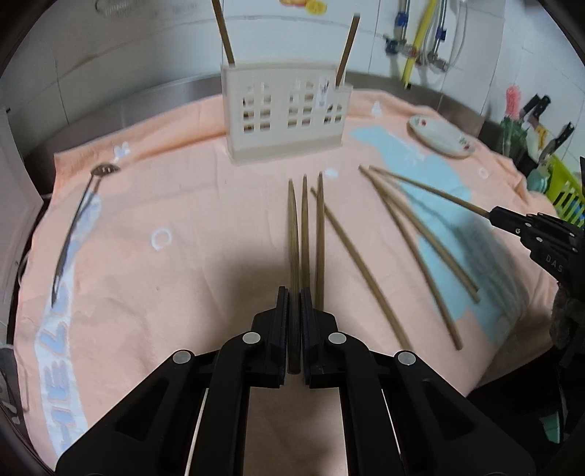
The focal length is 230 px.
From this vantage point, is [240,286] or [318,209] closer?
[240,286]

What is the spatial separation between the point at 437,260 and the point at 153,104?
0.484 m

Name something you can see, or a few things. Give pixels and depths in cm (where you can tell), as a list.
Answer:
- spoon (64,254)
- beige holder (285,117): 27.8 cm
- orange towel (183,205): 24.2 cm

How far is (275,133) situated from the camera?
29.1 cm

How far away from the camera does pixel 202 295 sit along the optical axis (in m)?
0.177

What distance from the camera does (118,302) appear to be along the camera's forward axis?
6.22 inches

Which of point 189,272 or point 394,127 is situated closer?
point 189,272

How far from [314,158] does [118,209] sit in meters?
0.291

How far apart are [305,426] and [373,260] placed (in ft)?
0.536

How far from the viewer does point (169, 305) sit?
6.56 inches

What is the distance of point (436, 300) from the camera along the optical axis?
7.30 inches

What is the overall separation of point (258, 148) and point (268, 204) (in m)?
0.101

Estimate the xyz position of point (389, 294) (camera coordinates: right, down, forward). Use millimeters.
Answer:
(87, 53, 190)

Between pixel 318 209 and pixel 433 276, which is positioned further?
pixel 318 209

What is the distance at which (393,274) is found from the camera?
0.672 feet

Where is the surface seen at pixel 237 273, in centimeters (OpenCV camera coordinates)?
(-5.1, 3.3, 19.4)

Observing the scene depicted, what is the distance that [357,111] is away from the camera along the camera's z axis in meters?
0.448

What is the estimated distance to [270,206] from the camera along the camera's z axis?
253 millimetres
